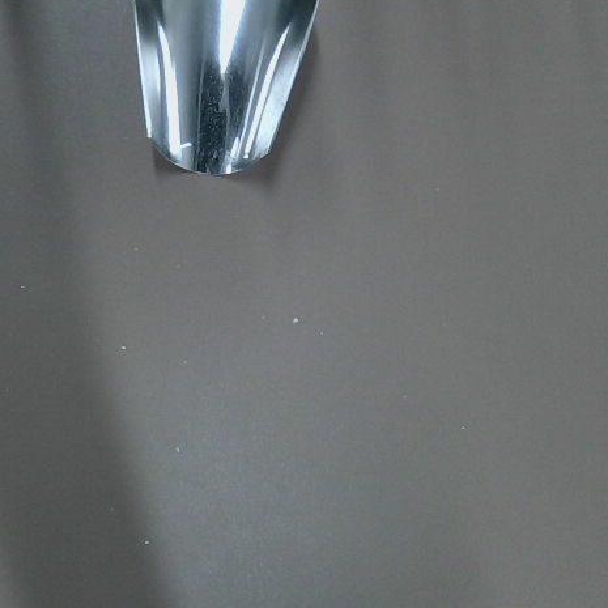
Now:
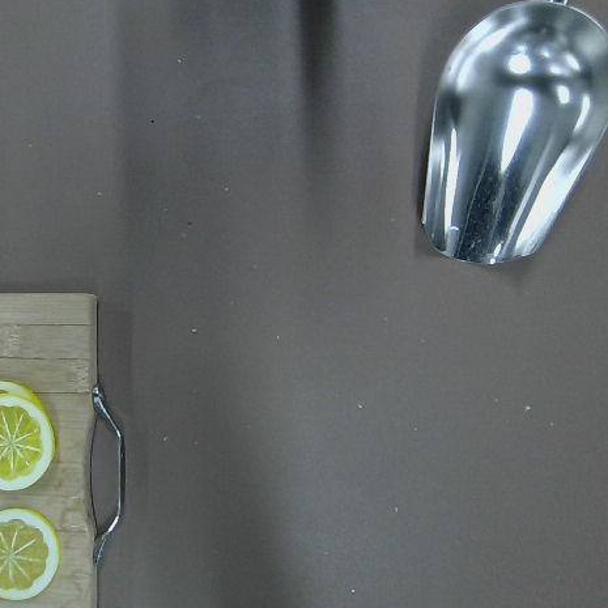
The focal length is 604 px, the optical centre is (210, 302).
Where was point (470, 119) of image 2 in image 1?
[178, 12]
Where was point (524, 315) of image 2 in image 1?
[279, 224]
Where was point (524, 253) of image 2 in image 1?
[262, 153]
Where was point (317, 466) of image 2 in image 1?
[88, 419]
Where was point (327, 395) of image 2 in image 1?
[87, 341]
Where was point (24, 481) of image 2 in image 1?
out of view
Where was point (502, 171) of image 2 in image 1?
[223, 71]
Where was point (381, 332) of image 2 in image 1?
[134, 264]
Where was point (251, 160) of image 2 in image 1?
out of view
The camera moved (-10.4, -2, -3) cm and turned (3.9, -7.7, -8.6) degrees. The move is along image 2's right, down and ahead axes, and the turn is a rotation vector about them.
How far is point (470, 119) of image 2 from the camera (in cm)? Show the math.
In image 1: (178, 12)
Lens distortion: small
Without the rotation = (178, 12) rotated by (-3.9, 7.7, 8.6) degrees = (299, 64)
Parallax in x = 299 - 470 = -171 px
Pixels from centre = 299 - 210 = 89 px
Depth = (focal length × move right - pixels from centre × move ahead) / parallax = (604 × (-10.4) - 89 × (-3)) / (-171) = (-6281.6 - (-267)) / (-171) = -6014.6 / (-171) = 35.2 cm
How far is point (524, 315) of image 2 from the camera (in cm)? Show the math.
In image 1: (279, 224)
Lens distortion: small
Without the rotation = (279, 224) rotated by (-3.9, 7.7, 8.6) degrees = (370, 281)
Parallax in x = 370 - 524 = -154 px
Pixels from centre = 370 - 210 = 160 px
Depth = (focal length × move right - pixels from centre × move ahead) / parallax = (604 × (-10.4) - 160 × (-3)) / (-154) = (-6281.6 - (-480)) / (-154) = -5801.6 / (-154) = 37.7 cm
